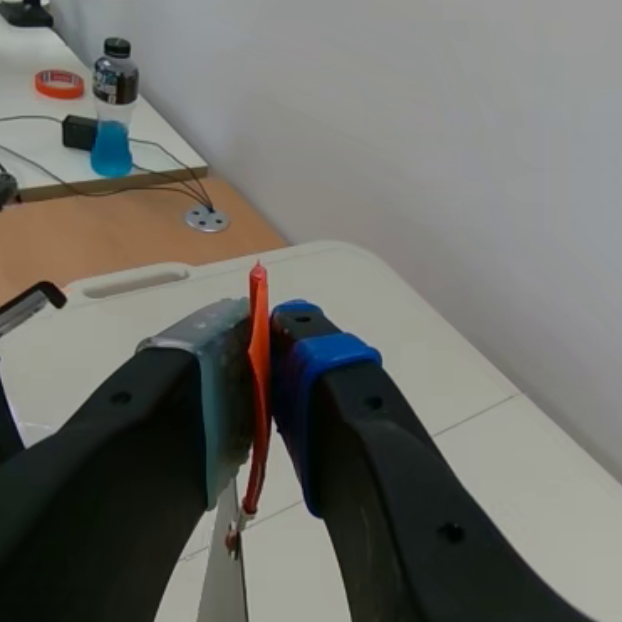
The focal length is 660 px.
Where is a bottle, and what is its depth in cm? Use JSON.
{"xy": [113, 71], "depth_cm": 100.1}
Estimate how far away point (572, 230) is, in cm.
70.2
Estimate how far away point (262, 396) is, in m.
0.120
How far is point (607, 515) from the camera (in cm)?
55.2
